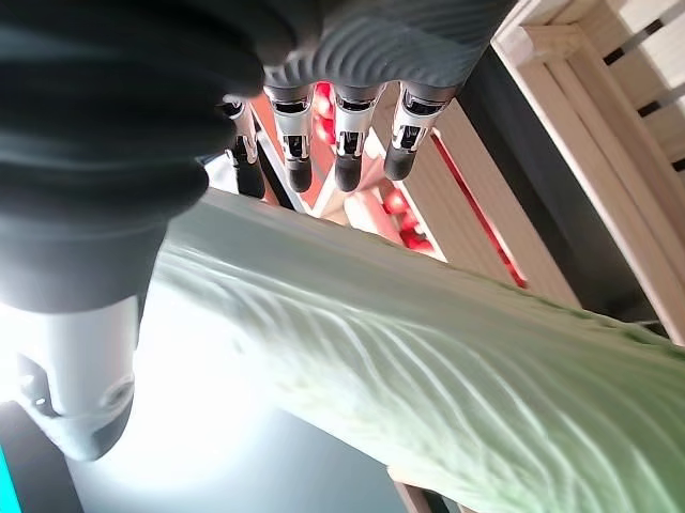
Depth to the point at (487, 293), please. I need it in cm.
9.5
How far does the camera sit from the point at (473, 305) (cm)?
9.0
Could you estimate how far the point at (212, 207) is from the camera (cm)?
10.5
